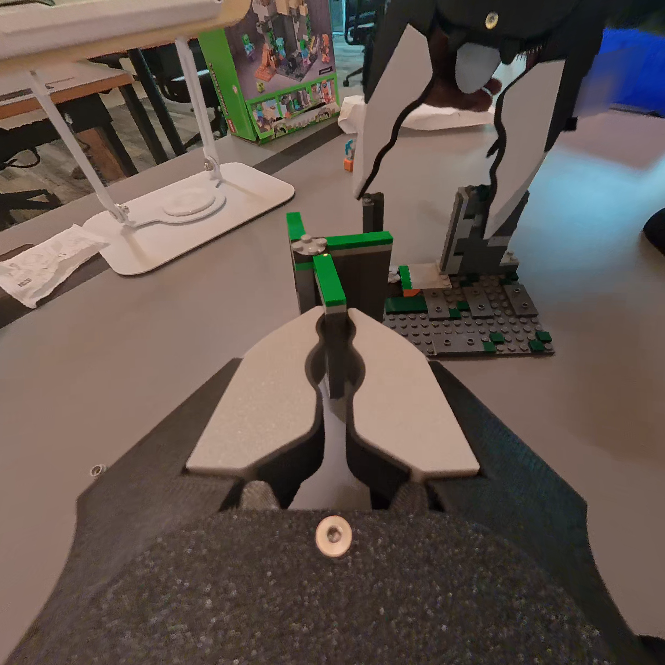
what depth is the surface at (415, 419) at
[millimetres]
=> The depth is 74 mm.
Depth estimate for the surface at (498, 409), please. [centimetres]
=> I'd estimate 18.3 cm.
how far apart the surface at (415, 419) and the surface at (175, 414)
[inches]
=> 2.4 in
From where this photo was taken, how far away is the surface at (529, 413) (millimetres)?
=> About 180 mm.
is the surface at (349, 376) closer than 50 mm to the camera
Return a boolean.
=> False
